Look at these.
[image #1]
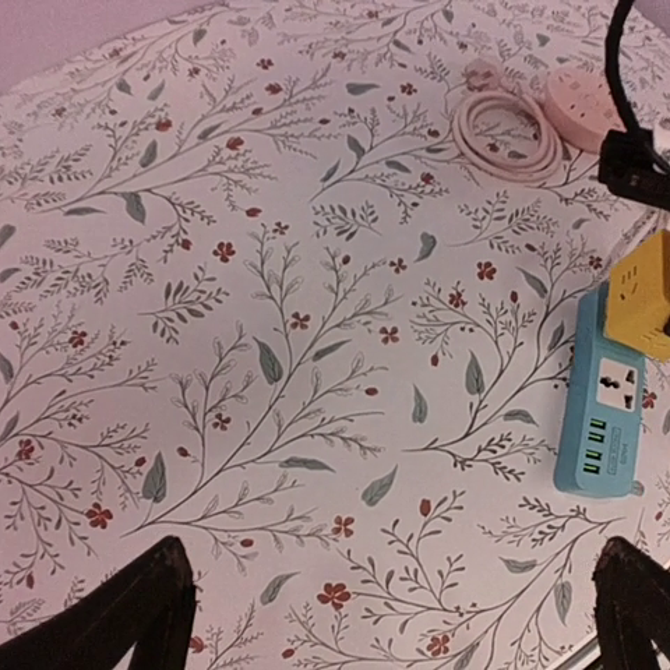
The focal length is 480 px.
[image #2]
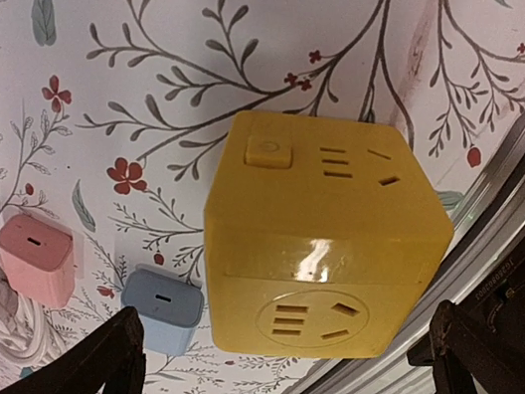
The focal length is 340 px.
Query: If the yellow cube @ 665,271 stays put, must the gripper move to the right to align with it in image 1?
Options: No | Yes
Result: Yes
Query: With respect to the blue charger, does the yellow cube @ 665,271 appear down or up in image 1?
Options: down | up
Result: up
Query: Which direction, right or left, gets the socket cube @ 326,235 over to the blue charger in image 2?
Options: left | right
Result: left
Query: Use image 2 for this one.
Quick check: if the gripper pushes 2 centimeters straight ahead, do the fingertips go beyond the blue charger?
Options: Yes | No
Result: No
